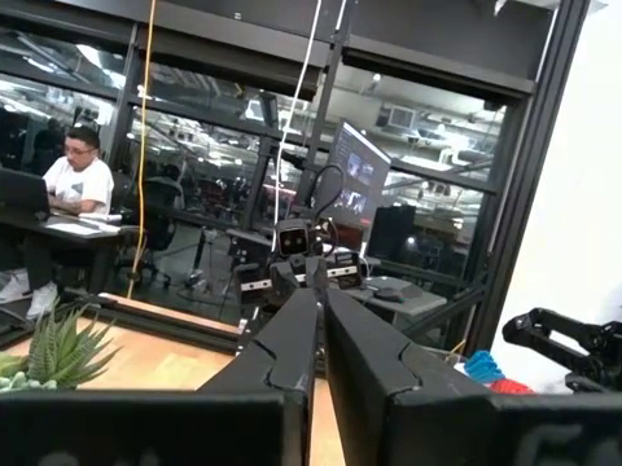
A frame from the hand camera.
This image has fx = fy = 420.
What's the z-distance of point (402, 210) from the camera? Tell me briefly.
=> In this image, the depth of point (402, 210) is roughly 12.0 ft.
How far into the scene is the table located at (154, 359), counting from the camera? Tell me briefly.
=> Measured from the camera, the table located at (154, 359) is 2.2 ft away.
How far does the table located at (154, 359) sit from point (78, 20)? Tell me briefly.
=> distance from point (78, 20) to the table located at (154, 359) is roughly 12.0 ft
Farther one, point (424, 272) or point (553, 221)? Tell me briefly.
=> When point (424, 272) and point (553, 221) are compared by camera distance, the farther is point (424, 272).
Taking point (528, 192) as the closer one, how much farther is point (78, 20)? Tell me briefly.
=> How much farther point (78, 20) is than point (528, 192) from the camera: 8.3 ft.
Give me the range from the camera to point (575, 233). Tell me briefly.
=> The estimated depth of point (575, 233) from the camera is 9.7 ft.
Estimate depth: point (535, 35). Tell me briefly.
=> The estimated depth of point (535, 35) from the camera is 11.0 ft.
